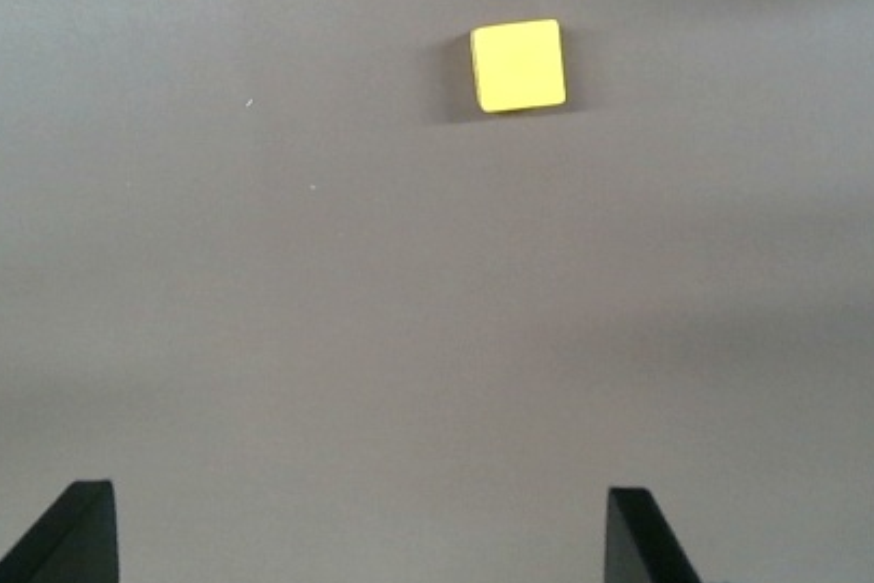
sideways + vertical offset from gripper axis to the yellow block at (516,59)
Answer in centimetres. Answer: Move 6.8cm to the right and 10.6cm up.
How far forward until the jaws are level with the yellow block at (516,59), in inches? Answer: Something like 13.2in.
